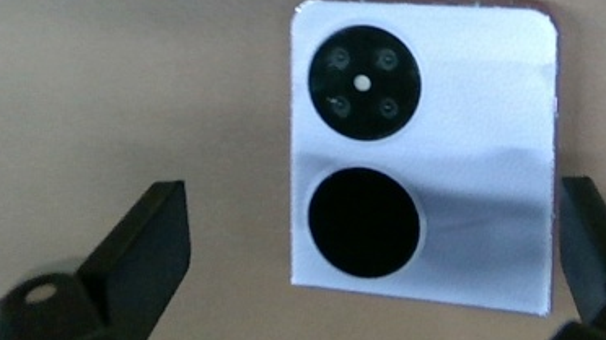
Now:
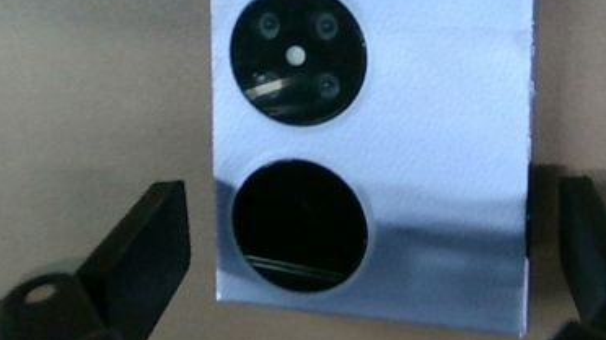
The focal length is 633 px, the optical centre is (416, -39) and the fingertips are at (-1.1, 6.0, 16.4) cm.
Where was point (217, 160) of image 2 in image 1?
[294, 167]
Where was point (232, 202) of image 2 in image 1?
[307, 202]
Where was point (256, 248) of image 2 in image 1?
[327, 240]
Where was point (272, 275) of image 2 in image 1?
[340, 264]
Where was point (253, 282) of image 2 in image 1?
[323, 269]
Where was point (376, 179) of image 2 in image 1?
[427, 185]
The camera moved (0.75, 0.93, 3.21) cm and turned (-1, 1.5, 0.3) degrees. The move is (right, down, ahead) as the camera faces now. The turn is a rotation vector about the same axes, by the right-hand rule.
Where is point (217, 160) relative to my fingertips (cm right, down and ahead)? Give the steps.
Same point in image 1: (294, 167)
Lens distortion: small
With the camera's turn undone = (294, 167) rotated by (1, -1.5, -0.3) degrees = (279, 157)
Parallax in x = 279 - 217 = 62 px
Pixels from centre = 279 - 416 = -137 px
Depth = (focal length × move right - pixels from centre × move ahead) / parallax = (633 × 0.75 - (-137) × 3.21) / 62 = (474.75 - (-439.77)) / 62 = 914.52 / 62 = 14.8 cm
Right of the camera = (x - centre x) × depth / focal length = (217 - 416) × 14.8 / 633 = -4.7 cm
Down from the camera = (y - centre y) × depth / focal length = (160 - (-39)) × 14.8 / 633 = 4.7 cm
From the fingertips = (right, down, depth) - fingertips = (-4.7, 4.7, 14.8) - (-1.1, 6.0, 16.4) = (-3.6, -1.3, -1.6) cm
Is that point where the fingertips would close? maybe
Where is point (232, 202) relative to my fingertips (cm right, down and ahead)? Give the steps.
Same point in image 1: (307, 202)
Lens distortion: small
With the camera's turn undone = (307, 202) rotated by (1, -1.5, -0.3) degrees = (292, 191)
Parallax in x = 292 - 232 = 60 px
Pixels from centre = 292 - 416 = -124 px
Depth = (focal length × move right - pixels from centre × move ahead) / parallax = (633 × 0.75 - (-124) × 3.21) / 60 = (474.75 - (-398.04)) / 60 = 872.79 / 60 = 14.5 cm
Right of the camera = (x - centre x) × depth / focal length = (232 - 416) × 14.5 / 633 = -4.2 cm
Down from the camera = (y - centre y) × depth / focal length = (202 - (-39)) × 14.5 / 633 = 5.5 cm
From the fingertips = (right, down, depth) - fingertips = (-4.2, 5.5, 14.5) - (-1.1, 6.0, 16.4) = (-3.1, -0.5, -1.9) cm
Is that point where the fingertips would close? maybe
